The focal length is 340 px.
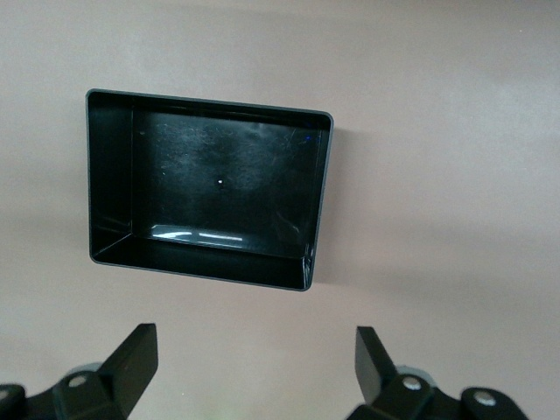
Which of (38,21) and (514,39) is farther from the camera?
(38,21)

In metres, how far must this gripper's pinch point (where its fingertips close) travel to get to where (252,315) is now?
0.440

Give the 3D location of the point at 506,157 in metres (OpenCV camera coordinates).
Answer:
(0.333, -0.081, 0.498)

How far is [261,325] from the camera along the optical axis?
1.928 ft

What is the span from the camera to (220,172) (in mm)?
526

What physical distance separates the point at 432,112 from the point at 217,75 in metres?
0.323

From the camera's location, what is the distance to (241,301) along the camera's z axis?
581 mm

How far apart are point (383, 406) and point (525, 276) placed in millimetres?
568

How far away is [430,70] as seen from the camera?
1.580 ft

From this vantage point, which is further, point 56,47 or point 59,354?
point 59,354

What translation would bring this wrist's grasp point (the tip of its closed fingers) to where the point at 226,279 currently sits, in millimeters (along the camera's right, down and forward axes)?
(-64, 31, 289)

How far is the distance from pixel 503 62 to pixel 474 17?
74 millimetres

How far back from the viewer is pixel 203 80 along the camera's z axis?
1.674ft

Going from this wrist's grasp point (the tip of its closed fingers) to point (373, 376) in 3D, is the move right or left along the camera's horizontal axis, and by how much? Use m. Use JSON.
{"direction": "right", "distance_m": 0.043}

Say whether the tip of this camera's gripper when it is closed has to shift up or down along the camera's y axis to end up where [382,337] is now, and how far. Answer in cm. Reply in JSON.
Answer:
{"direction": "down", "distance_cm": 15.4}

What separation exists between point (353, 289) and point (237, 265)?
199 millimetres

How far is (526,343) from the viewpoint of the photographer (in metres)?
0.555

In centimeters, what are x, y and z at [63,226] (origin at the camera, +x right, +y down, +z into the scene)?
(-37.8, 2.6, 57.9)

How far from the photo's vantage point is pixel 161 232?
554 millimetres

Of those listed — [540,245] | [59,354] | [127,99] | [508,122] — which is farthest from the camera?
[59,354]

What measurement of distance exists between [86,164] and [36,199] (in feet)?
0.376

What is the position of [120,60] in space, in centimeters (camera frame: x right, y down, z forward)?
(-24.8, -23.0, 51.3)

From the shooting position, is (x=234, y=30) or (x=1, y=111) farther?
(x=1, y=111)

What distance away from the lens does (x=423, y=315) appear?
55.9 cm

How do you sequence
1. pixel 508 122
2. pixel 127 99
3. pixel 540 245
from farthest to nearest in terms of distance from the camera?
pixel 540 245
pixel 508 122
pixel 127 99

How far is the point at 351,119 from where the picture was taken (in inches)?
19.86

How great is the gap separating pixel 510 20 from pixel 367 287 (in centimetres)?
43.5
